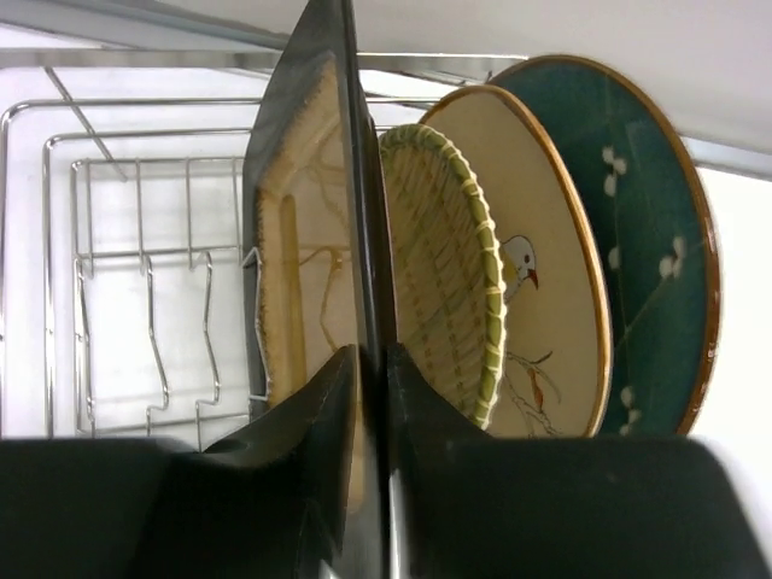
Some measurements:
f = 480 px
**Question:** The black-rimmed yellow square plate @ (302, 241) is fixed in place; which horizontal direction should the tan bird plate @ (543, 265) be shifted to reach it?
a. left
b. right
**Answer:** a. left

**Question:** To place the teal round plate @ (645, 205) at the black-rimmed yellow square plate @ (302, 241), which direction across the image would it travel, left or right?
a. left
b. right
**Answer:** a. left

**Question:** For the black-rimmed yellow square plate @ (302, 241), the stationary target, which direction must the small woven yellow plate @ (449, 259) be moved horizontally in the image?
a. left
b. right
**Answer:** a. left

